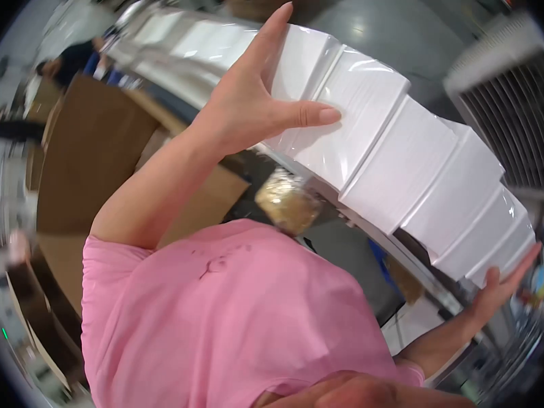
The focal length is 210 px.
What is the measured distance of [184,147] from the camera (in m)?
0.15

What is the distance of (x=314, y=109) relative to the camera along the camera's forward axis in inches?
5.93

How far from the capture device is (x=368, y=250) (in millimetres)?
1113

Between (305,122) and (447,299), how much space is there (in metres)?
0.68

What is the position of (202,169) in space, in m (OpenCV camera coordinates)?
(-0.056, -0.028, 0.161)

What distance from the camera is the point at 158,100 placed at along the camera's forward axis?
18.28 inches

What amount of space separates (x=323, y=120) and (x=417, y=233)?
0.14m

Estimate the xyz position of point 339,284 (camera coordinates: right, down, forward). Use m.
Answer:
(0.089, 0.107, 0.251)

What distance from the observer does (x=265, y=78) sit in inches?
6.52

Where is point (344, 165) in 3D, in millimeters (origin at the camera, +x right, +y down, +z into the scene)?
(62, -33, 168)

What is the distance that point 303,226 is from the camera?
467 millimetres

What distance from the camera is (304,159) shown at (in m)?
0.18

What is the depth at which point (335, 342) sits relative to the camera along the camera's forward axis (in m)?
0.17

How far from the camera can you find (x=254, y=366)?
123mm
